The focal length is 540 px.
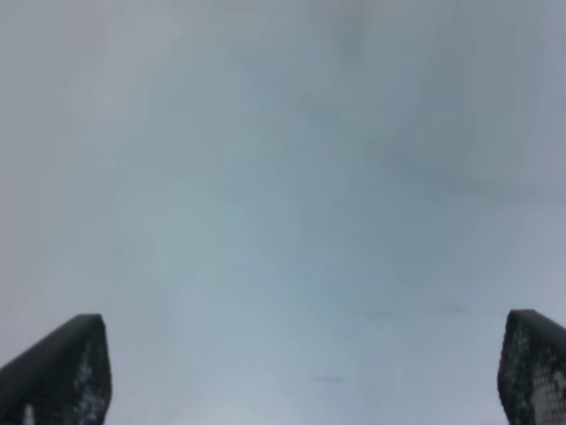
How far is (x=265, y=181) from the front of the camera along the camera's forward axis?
8.87 inches

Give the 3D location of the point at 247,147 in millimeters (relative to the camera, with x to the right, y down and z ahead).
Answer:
(-16, -27, 222)

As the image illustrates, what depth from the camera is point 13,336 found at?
9.42 inches

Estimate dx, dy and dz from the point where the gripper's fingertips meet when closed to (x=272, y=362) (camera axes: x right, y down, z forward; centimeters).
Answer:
(-0.8, 3.7, 12.3)

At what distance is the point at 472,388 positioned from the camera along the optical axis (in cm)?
24.6

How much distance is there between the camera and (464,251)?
23.2 cm

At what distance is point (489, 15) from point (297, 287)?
134 millimetres

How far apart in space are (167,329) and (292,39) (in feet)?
0.441

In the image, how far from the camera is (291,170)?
22.4cm

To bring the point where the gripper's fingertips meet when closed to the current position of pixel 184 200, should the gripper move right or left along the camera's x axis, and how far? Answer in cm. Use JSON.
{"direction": "left", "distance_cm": 4.5}

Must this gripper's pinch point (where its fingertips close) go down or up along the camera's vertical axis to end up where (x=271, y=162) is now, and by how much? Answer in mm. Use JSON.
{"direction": "up", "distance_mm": 51}

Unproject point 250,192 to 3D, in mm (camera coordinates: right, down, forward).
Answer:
(-14, -9, 226)

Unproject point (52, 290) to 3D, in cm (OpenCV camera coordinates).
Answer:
(-10.0, 3.4, 23.5)

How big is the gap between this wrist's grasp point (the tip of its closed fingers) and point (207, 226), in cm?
11.7

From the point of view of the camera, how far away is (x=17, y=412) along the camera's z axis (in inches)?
3.30

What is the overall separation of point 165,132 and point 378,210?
0.094 meters

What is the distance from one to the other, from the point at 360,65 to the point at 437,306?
108 mm

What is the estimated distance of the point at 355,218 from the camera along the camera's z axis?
0.229 metres

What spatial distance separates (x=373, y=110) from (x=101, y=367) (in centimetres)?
14.8

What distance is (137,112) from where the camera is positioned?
0.718 feet

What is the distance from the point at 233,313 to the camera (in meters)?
0.238

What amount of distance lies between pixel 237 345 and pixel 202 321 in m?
0.019
